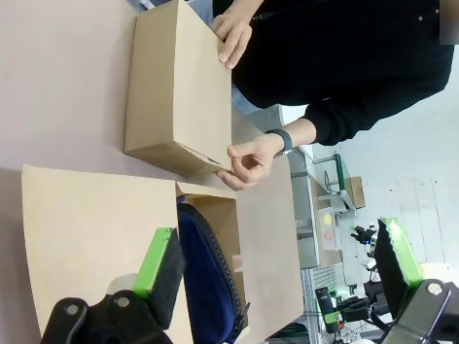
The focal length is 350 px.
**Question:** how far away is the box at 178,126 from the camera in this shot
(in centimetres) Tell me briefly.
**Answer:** 44.3 cm, roughly.

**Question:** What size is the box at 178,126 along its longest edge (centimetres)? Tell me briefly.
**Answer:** Maybe 27.0 cm.

